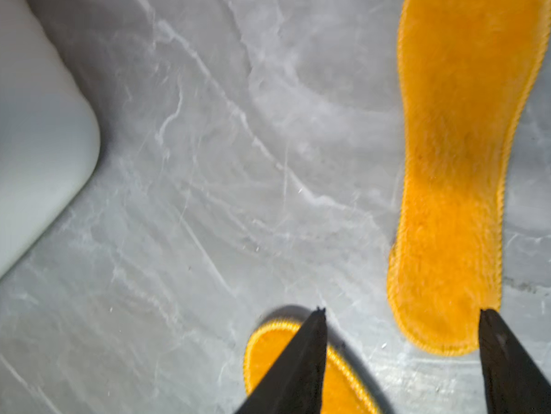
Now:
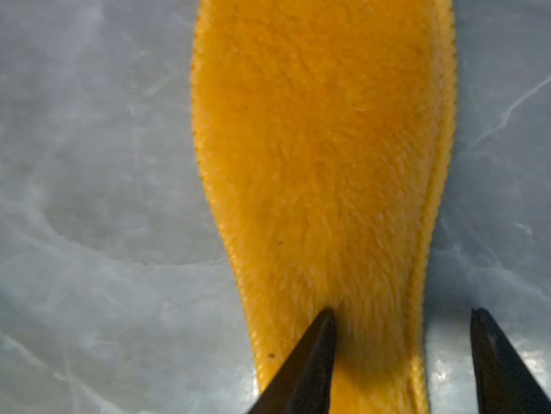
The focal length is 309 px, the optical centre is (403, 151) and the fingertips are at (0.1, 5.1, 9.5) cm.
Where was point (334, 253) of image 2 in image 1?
[467, 105]
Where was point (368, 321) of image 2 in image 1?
[482, 145]
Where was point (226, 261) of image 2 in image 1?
[394, 112]
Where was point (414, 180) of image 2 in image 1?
[520, 73]
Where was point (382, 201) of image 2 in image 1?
[500, 80]
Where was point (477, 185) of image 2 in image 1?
out of view
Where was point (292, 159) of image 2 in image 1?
[453, 51]
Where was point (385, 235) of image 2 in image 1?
[497, 103]
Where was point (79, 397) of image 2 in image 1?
[287, 181]
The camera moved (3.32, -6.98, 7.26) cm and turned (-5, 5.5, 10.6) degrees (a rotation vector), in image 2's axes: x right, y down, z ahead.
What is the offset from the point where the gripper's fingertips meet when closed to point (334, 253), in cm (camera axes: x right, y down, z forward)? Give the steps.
Match in image 1: (467, 105)
Lens distortion: small
Corrected for the turn = (467, 105) rotated by (5, -5.5, -10.6) degrees = (426, 70)
Parallax in y = 70 - 253 = -183 px
Pixels from centre = 70 - 151 = -81 px
Depth = (focal length * move down - pixels from centre * move ahead) / parallax = (309 * (-6.98) - (-81) * 7.26) / (-183) = (-2156.82 - (-588.06)) / (-183) = -1568.76 / (-183) = 8.6 cm
Right of the camera ~ -1.9 cm
Down from the camera ~ 2.6 cm
Offset = (right, down, depth) - fingertips = (-1.9, 2.6, 8.6) - (0.1, 5.1, 9.5) = (-2.0, -2.5, -0.9) cm
If I closed now, would that point be between the fingertips? no
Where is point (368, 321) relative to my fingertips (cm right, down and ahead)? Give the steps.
Match in image 1: (482, 145)
Lens distortion: small
Corrected for the turn = (482, 145) rotated by (5, -5.5, -10.6) degrees = (447, 107)
Parallax in y = 107 - 321 = -214 px
Pixels from centre = 107 - 151 = -44 px
Depth = (focal length * move down - pixels from centre * move ahead) / parallax = (309 * (-6.98) - (-44) * 7.26) / (-214) = (-2156.82 - (-319.44)) / (-214) = -1837.38 / (-214) = 8.6 cm
Right of the camera ~ -1.0 cm
Down from the camera ~ 4.4 cm
Offset = (right, down, depth) - fingertips = (-1.0, 4.4, 8.6) - (0.1, 5.1, 9.5) = (-1.1, -0.7, -0.9) cm
If I closed now, would that point be between the fingertips? yes
